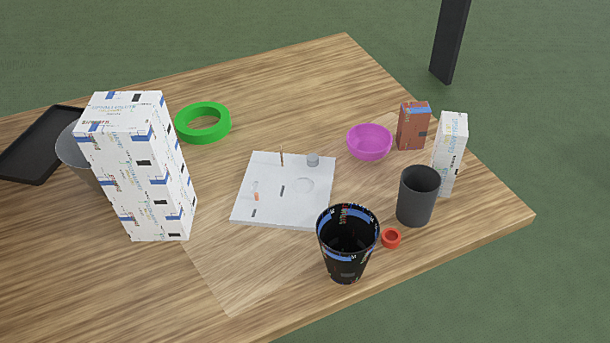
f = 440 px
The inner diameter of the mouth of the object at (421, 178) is 6.0 cm.
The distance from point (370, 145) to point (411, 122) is 9.5 cm.
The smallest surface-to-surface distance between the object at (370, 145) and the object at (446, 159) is 7.5 cm.
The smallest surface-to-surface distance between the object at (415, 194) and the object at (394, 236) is 2.6 cm.
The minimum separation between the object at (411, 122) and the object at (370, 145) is 1.7 cm.
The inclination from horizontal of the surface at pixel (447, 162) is 90 degrees.
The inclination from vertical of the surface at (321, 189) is 90 degrees.
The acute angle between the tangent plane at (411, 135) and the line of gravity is 0 degrees.
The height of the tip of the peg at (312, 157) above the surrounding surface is 1.6 cm.
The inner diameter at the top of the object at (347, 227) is 8.4 cm.
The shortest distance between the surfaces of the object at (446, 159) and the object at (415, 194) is 2.1 cm.
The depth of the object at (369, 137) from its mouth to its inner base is 3.5 cm.
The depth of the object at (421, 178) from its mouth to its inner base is 8.2 cm.
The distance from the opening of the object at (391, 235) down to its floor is 1.2 cm.
